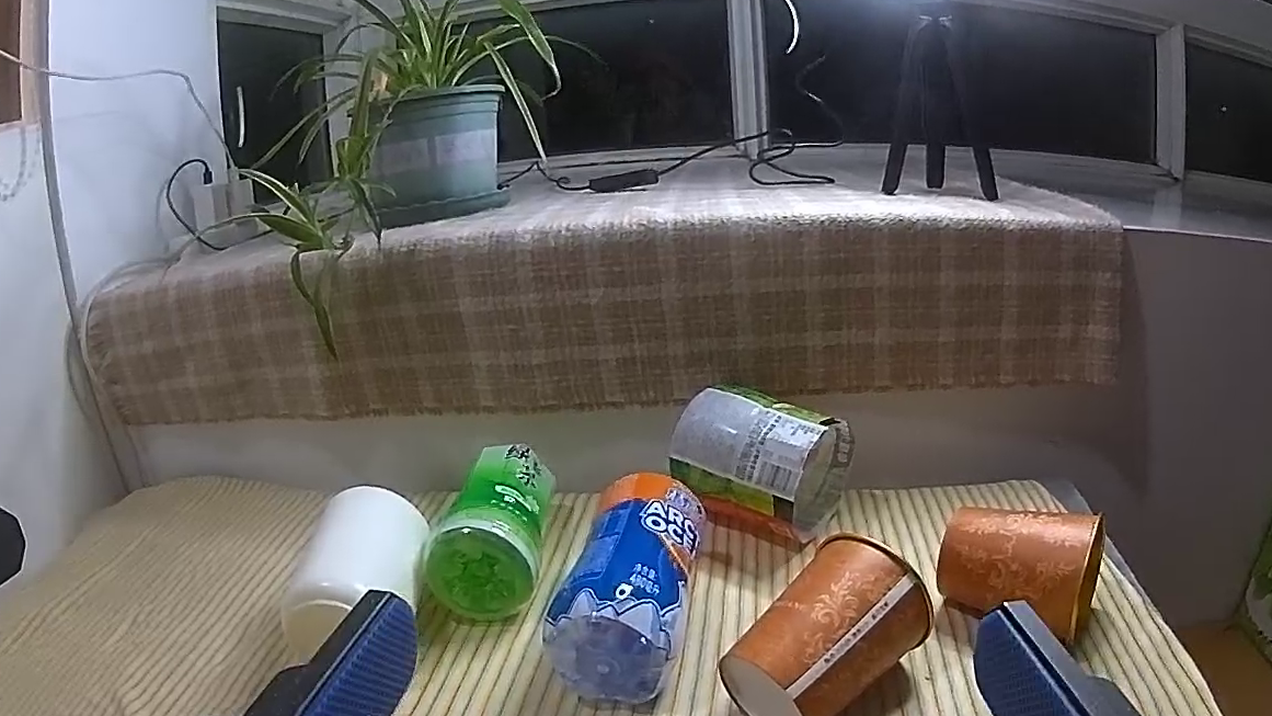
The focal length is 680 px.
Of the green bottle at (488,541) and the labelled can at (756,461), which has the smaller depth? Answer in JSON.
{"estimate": "green bottle"}

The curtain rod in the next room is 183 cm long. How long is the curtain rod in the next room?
183 cm

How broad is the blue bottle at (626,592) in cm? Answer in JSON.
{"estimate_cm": 6.1}

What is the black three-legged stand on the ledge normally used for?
It is normally used to hold a device such as a camera, phone or light steady.

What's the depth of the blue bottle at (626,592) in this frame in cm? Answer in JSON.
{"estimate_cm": 30.4}

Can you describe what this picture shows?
A gripper faces a striped cloth holding a white container, bottles, a clear labelled container and two orange patterned cups, with a potted plant and a black tripod on a cloth-covered window ledge behind.

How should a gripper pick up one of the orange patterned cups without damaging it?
Grip it gently around the side with light pressure so the thin wall doesn't crush.

